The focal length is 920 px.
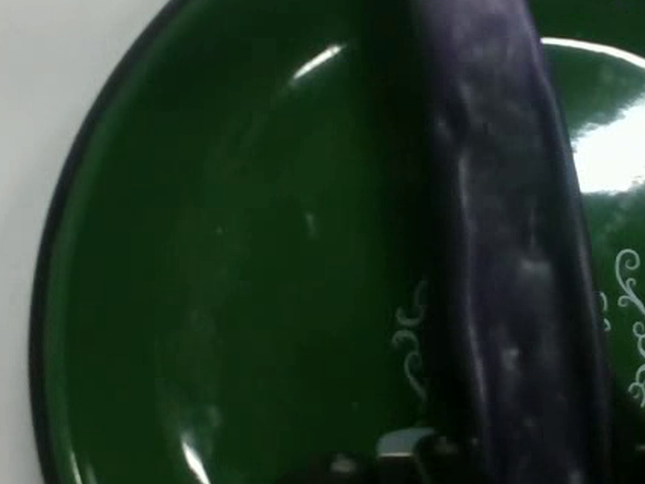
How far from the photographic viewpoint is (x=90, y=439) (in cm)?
20.0

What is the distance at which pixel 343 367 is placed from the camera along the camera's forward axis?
22.1 centimetres

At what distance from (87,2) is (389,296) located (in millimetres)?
119

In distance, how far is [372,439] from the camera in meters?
0.216

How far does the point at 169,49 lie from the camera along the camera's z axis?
0.220 meters

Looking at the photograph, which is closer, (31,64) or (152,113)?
(152,113)

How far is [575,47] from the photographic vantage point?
24.0 cm

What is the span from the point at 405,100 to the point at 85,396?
0.107 metres

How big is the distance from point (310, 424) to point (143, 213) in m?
0.064

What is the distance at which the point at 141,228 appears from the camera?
219mm

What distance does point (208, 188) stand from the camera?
228mm

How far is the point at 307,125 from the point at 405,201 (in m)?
0.032

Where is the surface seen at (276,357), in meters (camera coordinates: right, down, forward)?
(-0.011, 0.028, 0.223)

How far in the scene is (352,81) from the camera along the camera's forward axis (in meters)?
0.238

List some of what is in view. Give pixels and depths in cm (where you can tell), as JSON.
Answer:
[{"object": "purple eggplant", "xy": [503, 225]}, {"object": "green plate", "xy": [191, 349], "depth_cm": 22.0}]

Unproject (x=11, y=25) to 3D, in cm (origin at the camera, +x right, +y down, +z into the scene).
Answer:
(-8.5, -5.9, 26.0)

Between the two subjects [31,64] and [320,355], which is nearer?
[320,355]
